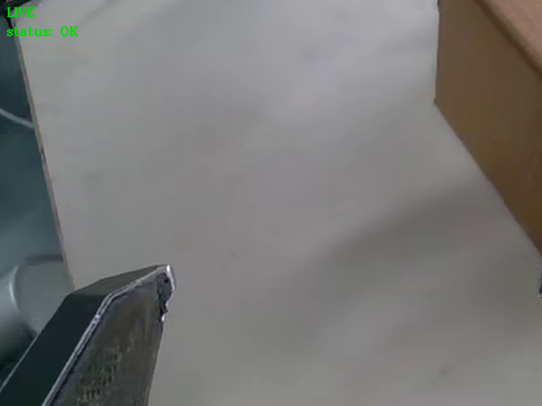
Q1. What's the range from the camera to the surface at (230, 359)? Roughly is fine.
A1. 19 centimetres

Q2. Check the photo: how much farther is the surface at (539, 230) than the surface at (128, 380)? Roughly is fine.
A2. 10 centimetres

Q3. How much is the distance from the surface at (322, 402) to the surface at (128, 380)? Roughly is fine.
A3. 10 centimetres

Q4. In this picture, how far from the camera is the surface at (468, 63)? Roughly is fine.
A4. 18 centimetres

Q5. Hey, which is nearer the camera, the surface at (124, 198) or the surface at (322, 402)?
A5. The surface at (322, 402)

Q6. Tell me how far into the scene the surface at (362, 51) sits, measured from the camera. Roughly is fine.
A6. 24 centimetres

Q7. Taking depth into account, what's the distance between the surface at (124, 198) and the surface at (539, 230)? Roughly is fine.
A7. 17 centimetres

